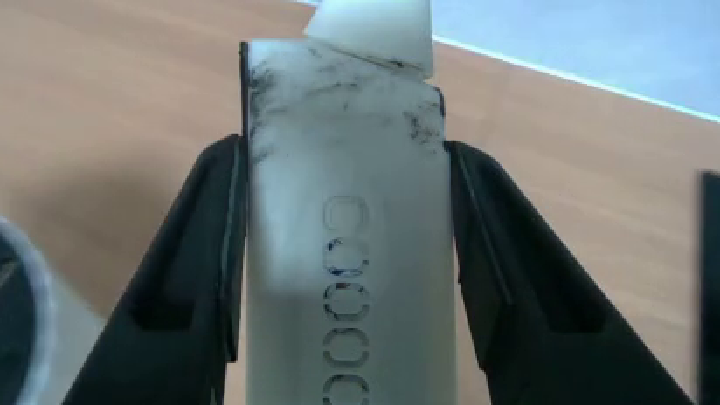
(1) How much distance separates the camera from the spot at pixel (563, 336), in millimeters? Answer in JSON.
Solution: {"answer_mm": 84}
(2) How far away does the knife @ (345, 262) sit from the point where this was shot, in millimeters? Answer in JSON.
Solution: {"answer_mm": 116}
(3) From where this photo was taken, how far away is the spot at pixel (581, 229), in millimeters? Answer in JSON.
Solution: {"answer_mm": 515}
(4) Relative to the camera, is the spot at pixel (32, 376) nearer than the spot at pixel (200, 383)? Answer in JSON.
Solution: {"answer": false}
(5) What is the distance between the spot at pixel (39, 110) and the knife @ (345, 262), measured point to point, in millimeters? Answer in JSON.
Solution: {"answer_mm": 535}
